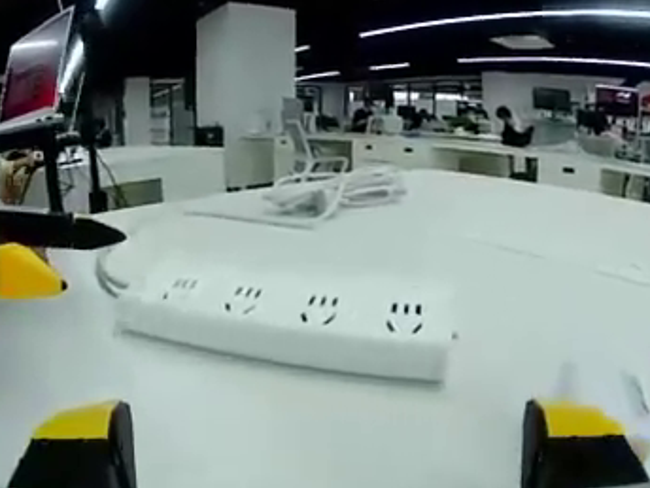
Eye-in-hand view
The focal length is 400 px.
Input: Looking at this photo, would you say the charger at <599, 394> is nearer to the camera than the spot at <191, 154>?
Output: Yes
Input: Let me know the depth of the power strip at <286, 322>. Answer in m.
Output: Roughly 0.20 metres
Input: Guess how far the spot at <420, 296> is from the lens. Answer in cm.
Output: Roughly 21 centimetres
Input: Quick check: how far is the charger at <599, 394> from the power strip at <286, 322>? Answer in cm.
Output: Roughly 17 centimetres
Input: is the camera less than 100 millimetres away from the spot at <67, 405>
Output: No
